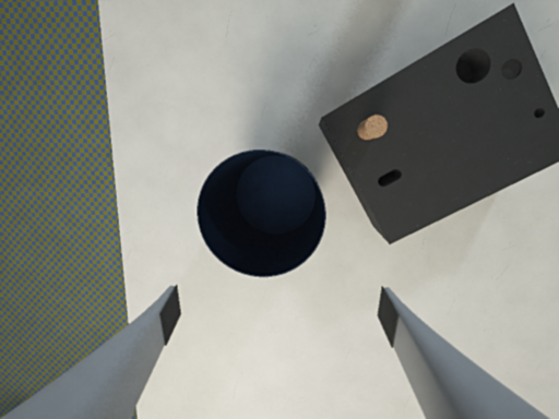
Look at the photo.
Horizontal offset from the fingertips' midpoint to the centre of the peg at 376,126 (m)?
roughly 0.114 m
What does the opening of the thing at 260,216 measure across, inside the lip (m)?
roughly 0.110 m
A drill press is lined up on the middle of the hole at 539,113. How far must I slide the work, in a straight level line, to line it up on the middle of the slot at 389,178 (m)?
roughly 0.142 m
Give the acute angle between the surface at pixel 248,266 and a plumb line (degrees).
roughly 0 degrees
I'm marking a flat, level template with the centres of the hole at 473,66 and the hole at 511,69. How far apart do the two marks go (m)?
roughly 0.033 m
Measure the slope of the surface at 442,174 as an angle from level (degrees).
roughly 0 degrees
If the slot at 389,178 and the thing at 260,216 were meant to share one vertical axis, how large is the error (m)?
roughly 0.124 m
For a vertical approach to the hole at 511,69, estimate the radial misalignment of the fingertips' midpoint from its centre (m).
roughly 0.239 m
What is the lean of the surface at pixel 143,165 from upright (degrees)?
roughly 90 degrees
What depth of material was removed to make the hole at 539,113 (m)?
roughly 0.010 m
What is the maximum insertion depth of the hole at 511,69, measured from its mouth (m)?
roughly 0.004 m
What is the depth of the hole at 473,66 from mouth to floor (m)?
roughly 0.031 m
